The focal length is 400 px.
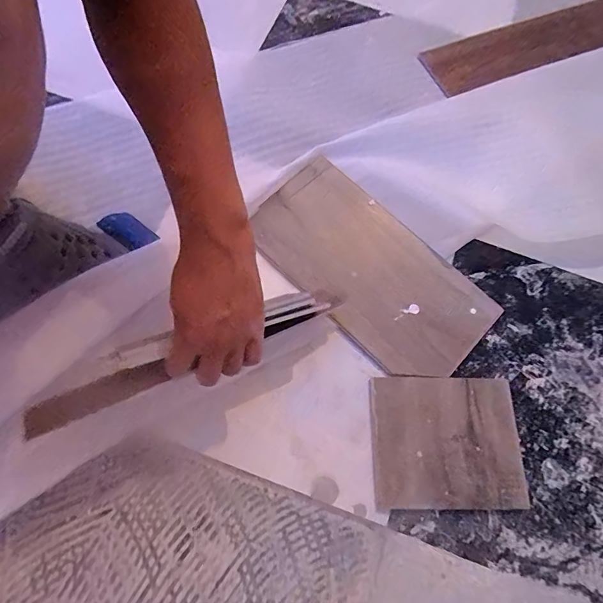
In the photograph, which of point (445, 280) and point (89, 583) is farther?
point (445, 280)

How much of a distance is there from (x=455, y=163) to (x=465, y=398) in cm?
32.8

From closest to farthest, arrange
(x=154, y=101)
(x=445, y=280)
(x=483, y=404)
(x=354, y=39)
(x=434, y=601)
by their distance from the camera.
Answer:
(x=154, y=101) < (x=434, y=601) < (x=483, y=404) < (x=445, y=280) < (x=354, y=39)

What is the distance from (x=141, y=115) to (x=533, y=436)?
53.7 centimetres

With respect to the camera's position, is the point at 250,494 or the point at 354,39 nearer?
the point at 250,494

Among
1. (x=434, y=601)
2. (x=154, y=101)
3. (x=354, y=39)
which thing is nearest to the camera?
(x=154, y=101)

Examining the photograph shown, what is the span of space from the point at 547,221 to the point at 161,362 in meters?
0.52

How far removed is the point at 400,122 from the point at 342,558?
594 mm

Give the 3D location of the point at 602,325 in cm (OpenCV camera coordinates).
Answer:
(39.7, 3.2, 52.5)

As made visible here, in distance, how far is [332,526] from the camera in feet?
1.46

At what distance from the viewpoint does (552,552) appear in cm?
43.5

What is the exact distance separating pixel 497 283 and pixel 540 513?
28.0cm

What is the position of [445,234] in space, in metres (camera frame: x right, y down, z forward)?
(0.197, -0.092, 0.544)

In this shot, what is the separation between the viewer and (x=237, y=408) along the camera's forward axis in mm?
475

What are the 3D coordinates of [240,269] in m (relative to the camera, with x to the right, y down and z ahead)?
(-0.053, -0.027, 0.342)

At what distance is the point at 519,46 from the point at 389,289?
51.1 centimetres

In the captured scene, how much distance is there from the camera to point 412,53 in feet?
2.24

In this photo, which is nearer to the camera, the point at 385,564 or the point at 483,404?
the point at 385,564

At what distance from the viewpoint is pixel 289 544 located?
438 millimetres

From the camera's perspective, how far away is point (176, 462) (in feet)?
1.50

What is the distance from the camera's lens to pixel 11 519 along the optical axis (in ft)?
1.41

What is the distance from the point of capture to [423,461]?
0.46 meters

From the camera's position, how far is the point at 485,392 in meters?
0.48
